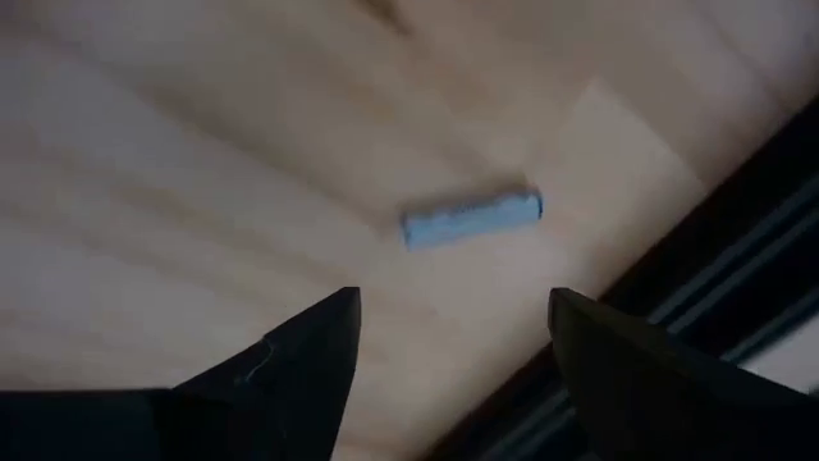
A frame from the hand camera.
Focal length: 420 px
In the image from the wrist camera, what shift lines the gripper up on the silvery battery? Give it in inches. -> right by 0.3 in; up by 0.5 in
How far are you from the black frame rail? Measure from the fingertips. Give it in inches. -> 4.8 in
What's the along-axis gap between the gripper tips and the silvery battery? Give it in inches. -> 1.3 in
